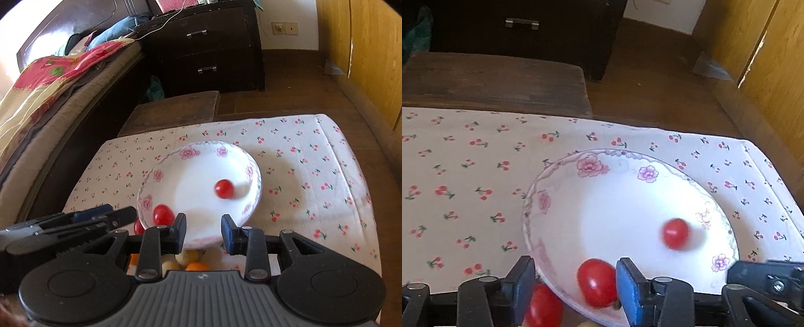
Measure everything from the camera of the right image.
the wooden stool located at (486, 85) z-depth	41.5 cm.
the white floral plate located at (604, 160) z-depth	32.0 cm.
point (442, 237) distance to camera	23.5 cm.
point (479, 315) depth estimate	7.5 cm.
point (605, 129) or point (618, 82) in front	Point (605, 129).
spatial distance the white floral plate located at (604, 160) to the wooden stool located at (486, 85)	21.1 cm.
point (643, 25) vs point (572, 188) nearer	Point (572, 188).
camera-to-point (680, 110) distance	105.1 cm.
